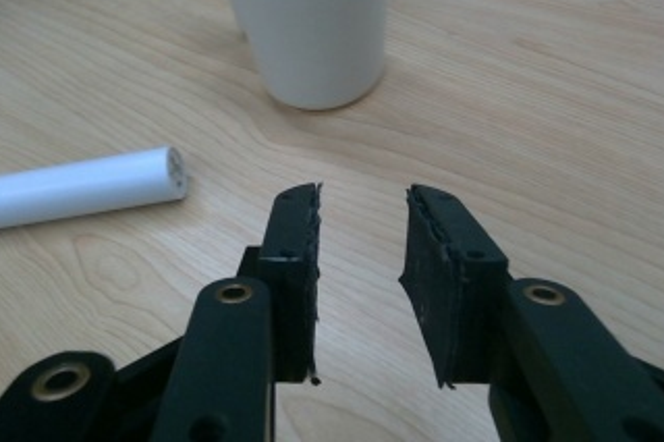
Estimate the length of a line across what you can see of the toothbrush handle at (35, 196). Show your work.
Physical size ≈ 2.3 cm
Edge pixels: (31, 171), (39, 220)
Size in pixels = √((39 − 31)² + (220 − 171)²) = 50 px
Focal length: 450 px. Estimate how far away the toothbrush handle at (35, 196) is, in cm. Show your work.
Distance = focal length × physical size ÷ size in pixels = 450 × 2.3 ÷ 50 = 20.7 cm
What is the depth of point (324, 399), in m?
0.154
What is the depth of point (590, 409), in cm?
4.9
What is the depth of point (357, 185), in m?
0.206
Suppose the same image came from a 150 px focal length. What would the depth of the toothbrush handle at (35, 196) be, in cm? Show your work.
Distance = focal length × physical size ÷ size in pixels = 150 × 2.3 ÷ 50 = 6.9 cm
